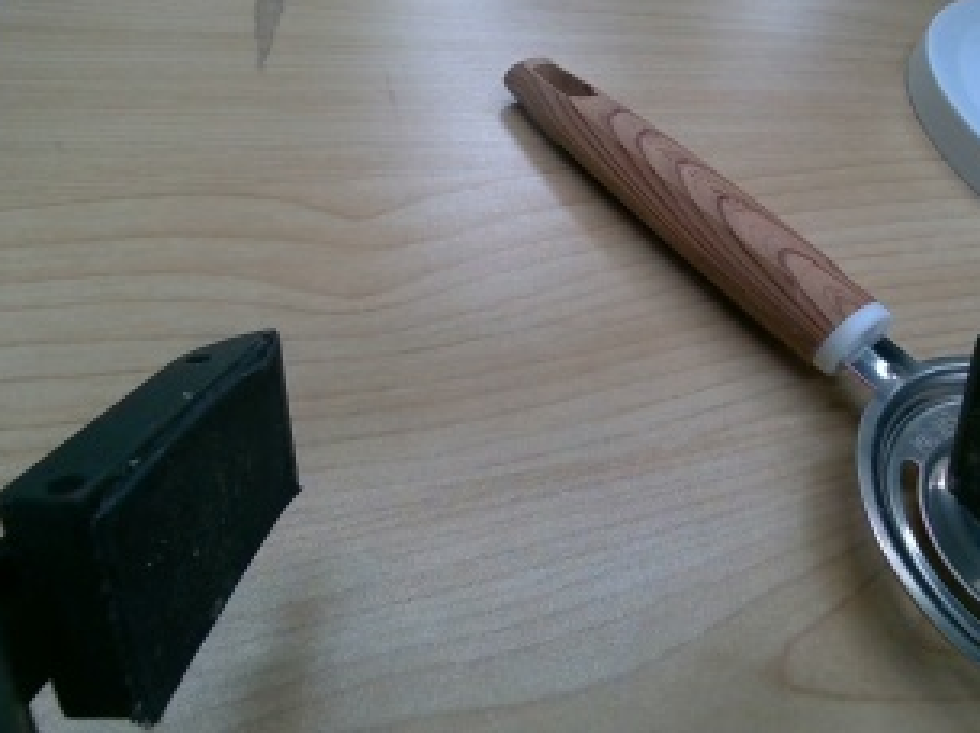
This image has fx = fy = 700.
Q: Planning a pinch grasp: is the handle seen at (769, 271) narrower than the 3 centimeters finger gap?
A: Yes.
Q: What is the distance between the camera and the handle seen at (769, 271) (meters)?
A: 0.146
